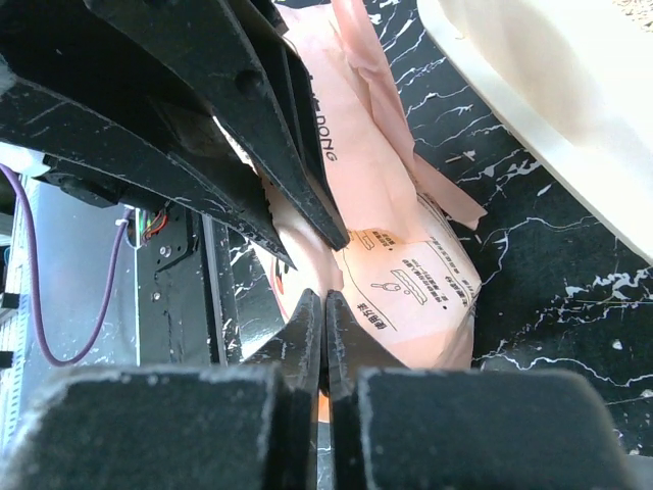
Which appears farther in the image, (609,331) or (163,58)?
(609,331)

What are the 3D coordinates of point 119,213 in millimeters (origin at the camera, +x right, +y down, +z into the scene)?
(-307, -52, 578)

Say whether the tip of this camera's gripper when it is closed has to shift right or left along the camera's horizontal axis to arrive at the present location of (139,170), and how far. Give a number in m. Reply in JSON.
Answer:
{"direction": "left", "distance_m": 0.056}

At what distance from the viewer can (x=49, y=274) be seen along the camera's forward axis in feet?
2.231

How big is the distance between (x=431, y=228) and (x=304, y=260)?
9.2cm

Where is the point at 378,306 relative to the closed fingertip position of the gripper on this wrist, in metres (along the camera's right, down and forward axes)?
(0.022, 0.005, 0.024)

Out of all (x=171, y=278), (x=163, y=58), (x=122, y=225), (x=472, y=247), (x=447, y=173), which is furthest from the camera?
(x=122, y=225)

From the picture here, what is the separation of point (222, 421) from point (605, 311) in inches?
10.16

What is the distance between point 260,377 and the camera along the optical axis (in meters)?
0.035

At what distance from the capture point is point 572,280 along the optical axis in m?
0.240

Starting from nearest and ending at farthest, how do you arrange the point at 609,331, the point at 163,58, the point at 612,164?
the point at 163,58, the point at 612,164, the point at 609,331

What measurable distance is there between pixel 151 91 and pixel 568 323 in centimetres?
24.6

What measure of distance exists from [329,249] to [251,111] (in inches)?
2.48

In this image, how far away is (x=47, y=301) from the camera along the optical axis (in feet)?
2.155

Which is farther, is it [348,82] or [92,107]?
[348,82]

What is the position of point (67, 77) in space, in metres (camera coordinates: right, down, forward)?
(-0.064, -0.042, 0.097)

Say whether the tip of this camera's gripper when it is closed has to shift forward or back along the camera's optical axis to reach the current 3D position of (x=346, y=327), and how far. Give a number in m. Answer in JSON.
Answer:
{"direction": "back", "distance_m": 0.044}

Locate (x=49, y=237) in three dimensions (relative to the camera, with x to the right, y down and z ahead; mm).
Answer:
(-509, -22, 716)

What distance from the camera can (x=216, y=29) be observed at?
9.2cm

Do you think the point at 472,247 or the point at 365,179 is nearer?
the point at 365,179

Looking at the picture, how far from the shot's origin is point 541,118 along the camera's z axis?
190 mm

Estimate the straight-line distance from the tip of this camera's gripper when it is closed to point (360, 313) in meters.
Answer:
0.025

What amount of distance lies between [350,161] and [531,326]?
154 mm

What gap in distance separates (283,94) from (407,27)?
0.270 metres

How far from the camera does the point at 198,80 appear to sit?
0.336 ft

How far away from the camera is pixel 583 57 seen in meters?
0.135

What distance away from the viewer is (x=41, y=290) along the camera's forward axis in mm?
684
